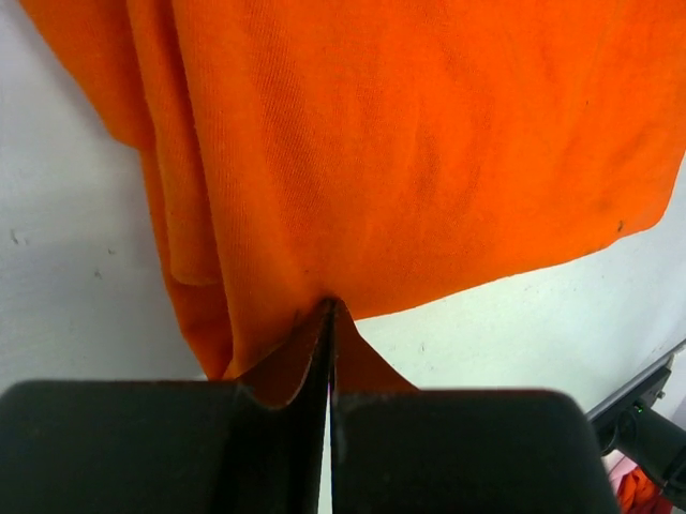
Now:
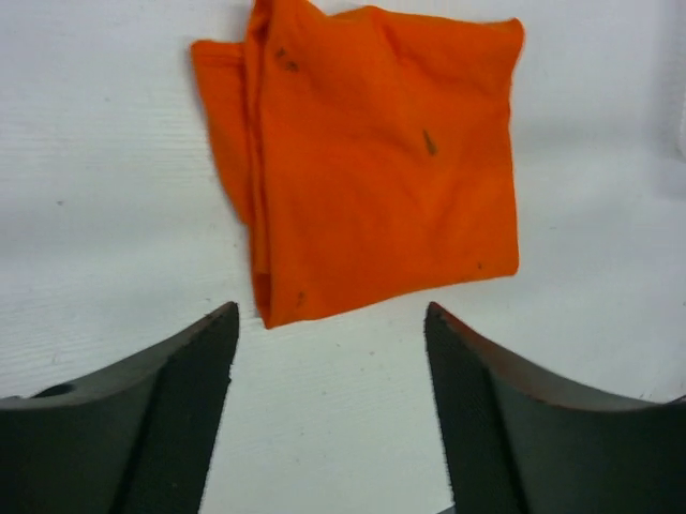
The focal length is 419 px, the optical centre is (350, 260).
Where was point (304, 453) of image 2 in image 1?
out of view
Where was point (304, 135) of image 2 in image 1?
out of view
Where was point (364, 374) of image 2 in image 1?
hidden
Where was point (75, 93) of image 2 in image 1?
out of view
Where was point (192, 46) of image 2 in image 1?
out of view
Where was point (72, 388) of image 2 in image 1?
on the gripper
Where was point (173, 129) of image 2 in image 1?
out of view
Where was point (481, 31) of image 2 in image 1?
out of view
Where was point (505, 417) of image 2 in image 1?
on the gripper
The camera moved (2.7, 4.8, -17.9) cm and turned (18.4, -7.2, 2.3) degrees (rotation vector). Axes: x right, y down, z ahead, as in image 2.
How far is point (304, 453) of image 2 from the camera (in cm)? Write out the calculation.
Same point in image 1: out of view, so can't triangulate
Depth ≈ 33.3 cm
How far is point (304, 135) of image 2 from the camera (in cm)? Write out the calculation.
Same point in image 1: out of view, so can't triangulate
Depth ≈ 26.2 cm
